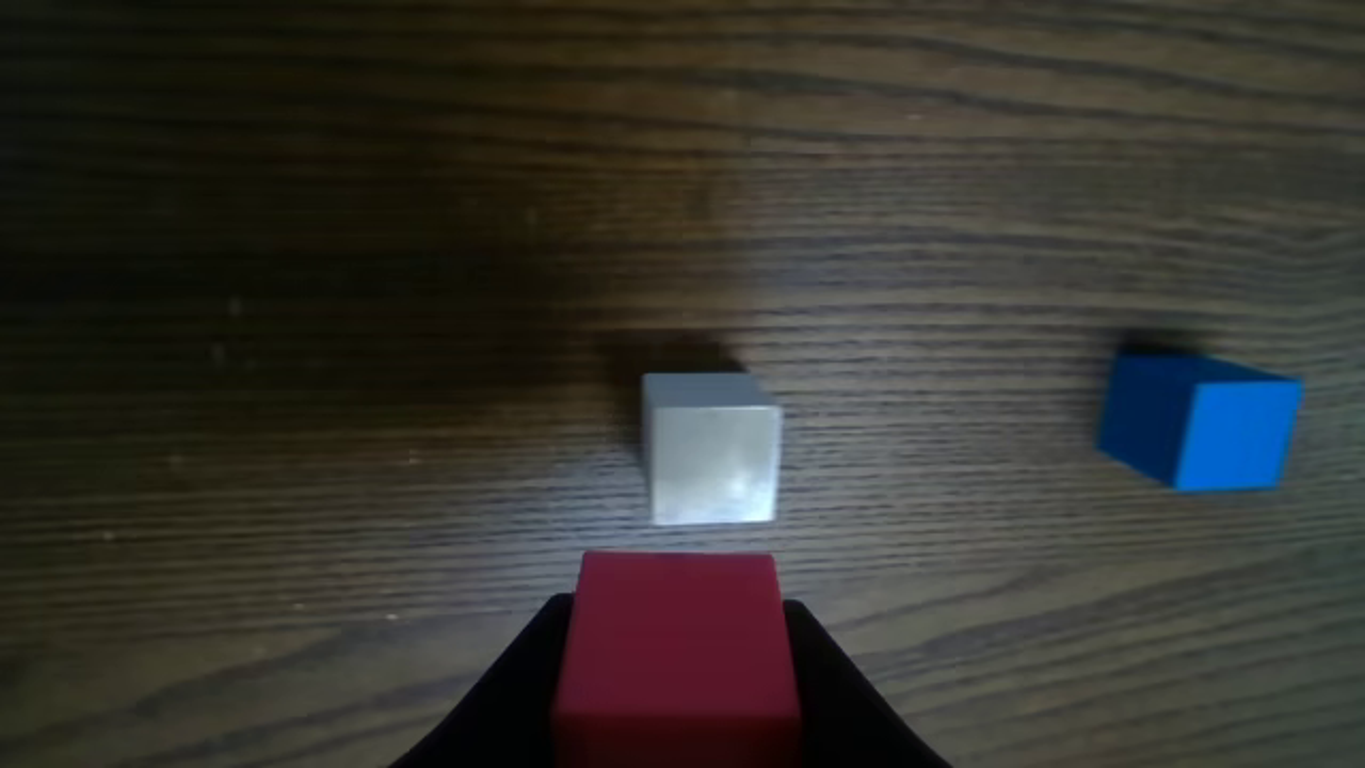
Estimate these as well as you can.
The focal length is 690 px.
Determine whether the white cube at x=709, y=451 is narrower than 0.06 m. yep
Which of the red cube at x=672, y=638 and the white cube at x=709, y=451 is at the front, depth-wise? the red cube
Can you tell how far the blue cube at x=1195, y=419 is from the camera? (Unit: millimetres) around 152 mm
